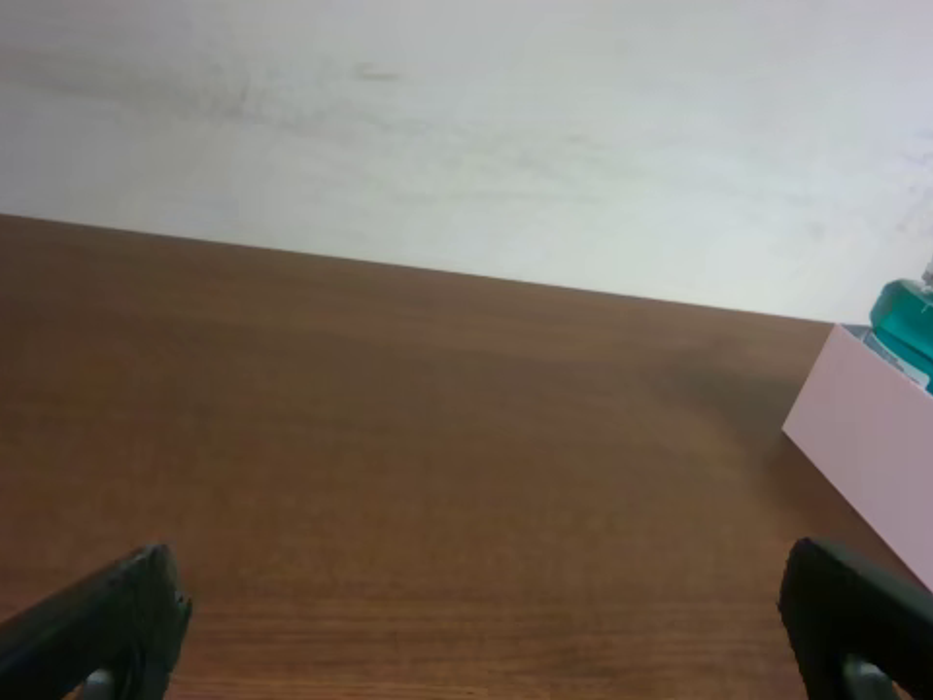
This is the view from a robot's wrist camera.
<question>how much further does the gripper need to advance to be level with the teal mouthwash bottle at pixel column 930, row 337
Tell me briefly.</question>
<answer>275 mm from the fingertips.</answer>
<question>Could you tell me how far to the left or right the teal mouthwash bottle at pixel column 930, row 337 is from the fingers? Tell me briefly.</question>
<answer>Around 267 mm to the right.</answer>
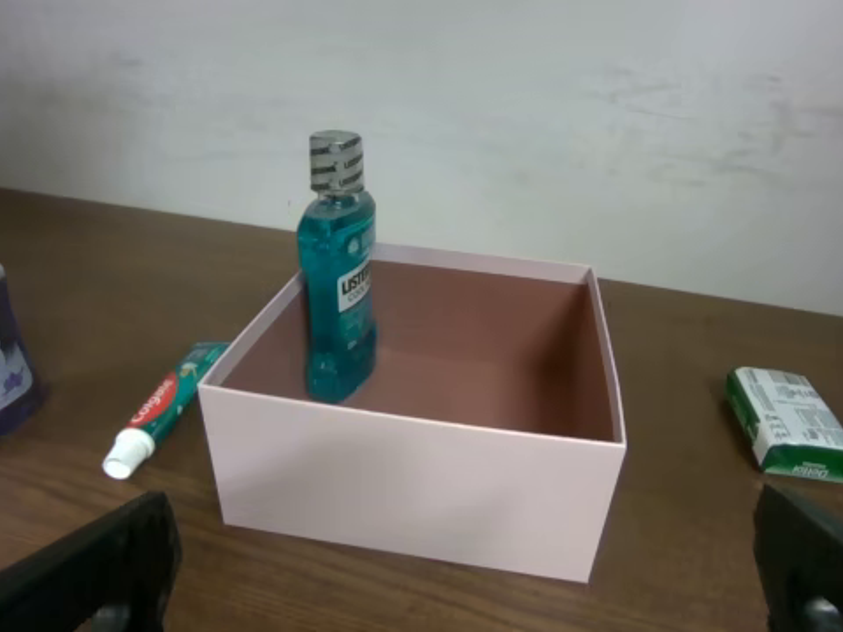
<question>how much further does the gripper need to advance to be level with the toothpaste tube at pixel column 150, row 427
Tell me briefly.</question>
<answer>206 mm from the fingertips.</answer>
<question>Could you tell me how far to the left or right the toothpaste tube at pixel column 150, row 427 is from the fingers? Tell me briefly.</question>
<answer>Around 181 mm to the left.</answer>
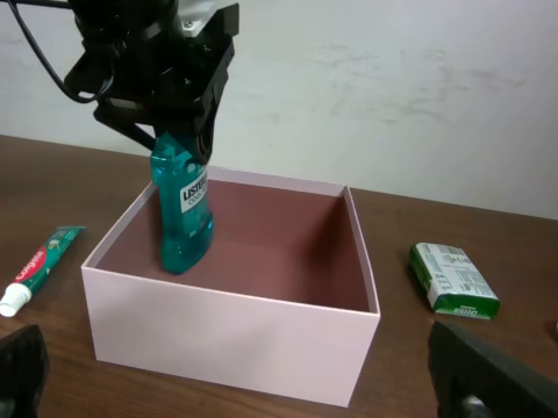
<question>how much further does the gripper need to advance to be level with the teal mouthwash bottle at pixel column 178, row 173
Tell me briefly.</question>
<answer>222 mm from the fingertips.</answer>
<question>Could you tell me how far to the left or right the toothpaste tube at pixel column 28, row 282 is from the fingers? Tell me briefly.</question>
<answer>Around 181 mm to the left.</answer>
